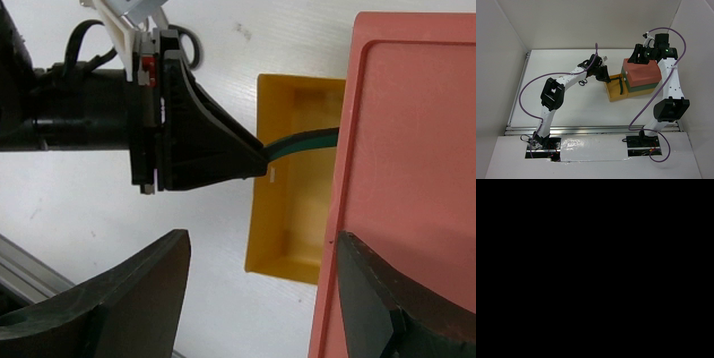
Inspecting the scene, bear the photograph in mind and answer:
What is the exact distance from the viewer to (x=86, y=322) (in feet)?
0.256

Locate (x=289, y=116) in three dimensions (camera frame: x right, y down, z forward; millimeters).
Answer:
(52, -63, 442)

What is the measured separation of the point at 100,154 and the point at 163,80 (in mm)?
346

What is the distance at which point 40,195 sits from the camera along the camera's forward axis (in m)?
0.677

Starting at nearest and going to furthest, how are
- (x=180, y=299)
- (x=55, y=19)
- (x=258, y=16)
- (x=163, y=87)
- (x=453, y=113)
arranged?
(x=180, y=299) → (x=453, y=113) → (x=163, y=87) → (x=258, y=16) → (x=55, y=19)

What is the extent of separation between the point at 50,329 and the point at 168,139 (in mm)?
241

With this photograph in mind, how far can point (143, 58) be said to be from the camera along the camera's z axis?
0.916 feet

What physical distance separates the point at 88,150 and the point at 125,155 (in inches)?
10.66

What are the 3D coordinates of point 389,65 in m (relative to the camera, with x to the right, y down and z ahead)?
(0.067, -0.050, 0.192)

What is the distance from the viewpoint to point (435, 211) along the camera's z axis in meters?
0.184

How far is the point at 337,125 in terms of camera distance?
0.423 metres

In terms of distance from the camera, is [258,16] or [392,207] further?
[258,16]

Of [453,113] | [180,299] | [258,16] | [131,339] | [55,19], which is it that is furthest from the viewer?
[55,19]

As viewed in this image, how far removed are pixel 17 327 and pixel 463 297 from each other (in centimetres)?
16.9

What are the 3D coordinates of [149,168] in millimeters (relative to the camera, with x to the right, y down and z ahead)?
(-60, -7, 312)

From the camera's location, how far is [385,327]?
0.079 m

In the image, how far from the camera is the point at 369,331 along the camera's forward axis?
9.2 centimetres

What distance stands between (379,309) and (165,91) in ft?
0.761

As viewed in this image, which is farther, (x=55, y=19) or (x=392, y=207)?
(x=55, y=19)

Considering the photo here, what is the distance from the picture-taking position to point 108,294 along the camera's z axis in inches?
3.65

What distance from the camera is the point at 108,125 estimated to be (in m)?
0.296

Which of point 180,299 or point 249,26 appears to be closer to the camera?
point 180,299

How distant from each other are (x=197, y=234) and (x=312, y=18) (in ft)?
0.883
